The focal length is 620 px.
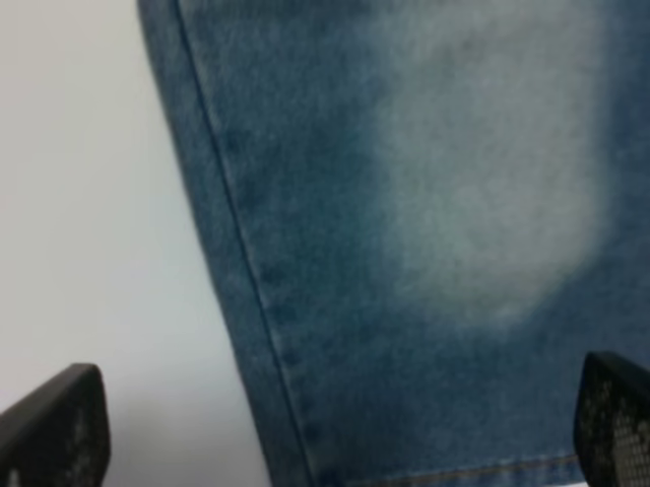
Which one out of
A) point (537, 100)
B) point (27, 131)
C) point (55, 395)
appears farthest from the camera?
point (537, 100)

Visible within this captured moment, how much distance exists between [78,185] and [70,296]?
41 mm

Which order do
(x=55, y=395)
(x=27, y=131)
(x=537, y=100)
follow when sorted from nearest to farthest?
(x=55, y=395)
(x=27, y=131)
(x=537, y=100)

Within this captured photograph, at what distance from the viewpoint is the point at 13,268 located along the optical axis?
0.705 feet

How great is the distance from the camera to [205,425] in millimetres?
247

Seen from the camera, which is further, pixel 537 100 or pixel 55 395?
pixel 537 100

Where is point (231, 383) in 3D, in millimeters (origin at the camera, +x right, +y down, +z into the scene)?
(-38, 55, 245)

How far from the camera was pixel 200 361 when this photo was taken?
0.239 metres

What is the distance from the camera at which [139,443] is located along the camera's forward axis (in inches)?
9.58

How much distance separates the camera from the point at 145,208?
0.719 feet

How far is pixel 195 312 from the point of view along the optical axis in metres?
0.234

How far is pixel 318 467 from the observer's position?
0.264 m

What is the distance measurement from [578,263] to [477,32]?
0.107 metres

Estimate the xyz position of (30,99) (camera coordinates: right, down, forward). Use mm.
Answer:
(-96, -47, 202)

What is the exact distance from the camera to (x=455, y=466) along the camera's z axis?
0.281 metres

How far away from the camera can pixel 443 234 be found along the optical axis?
0.247 m

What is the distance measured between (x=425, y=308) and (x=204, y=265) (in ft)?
0.299

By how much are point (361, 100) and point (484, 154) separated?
0.179 feet

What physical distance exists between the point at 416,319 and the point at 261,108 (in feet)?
0.347

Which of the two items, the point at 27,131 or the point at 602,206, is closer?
the point at 27,131

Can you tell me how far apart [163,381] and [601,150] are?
19.7cm

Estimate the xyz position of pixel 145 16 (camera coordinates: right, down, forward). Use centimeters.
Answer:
(-5.9, -7.4, 20.4)

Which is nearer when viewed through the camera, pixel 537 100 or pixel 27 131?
pixel 27 131
